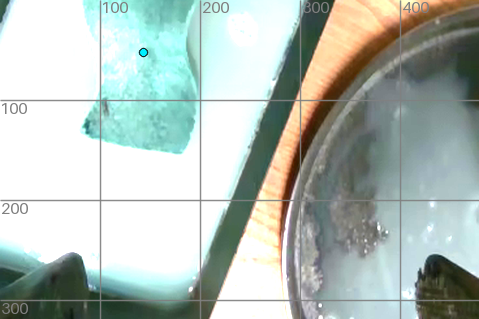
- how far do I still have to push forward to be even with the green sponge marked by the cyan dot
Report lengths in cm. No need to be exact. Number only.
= 17
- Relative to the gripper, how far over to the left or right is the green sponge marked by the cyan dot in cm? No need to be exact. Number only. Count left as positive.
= 6
